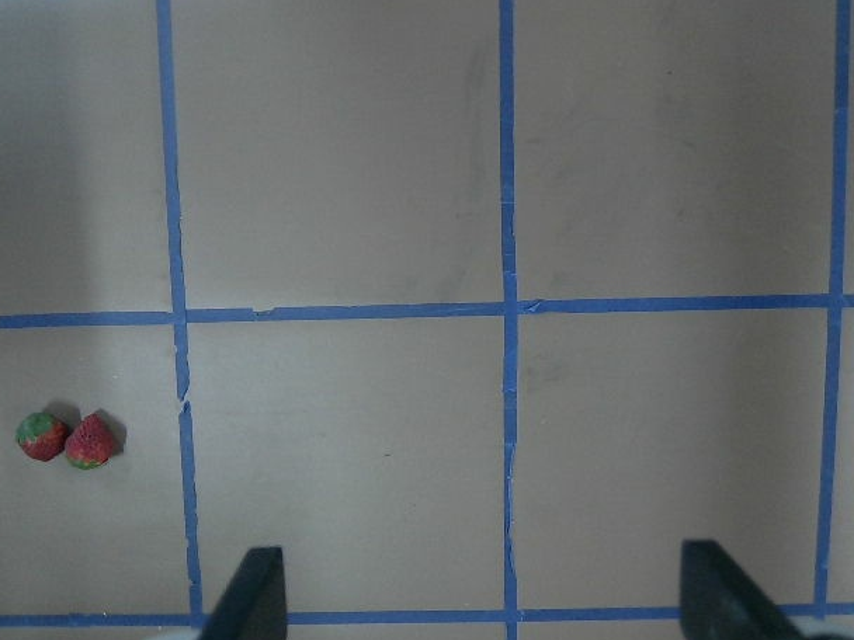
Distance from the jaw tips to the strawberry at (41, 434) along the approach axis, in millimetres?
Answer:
295
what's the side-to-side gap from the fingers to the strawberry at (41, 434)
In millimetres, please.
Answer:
left by 290
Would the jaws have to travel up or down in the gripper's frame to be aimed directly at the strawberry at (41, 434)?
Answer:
down
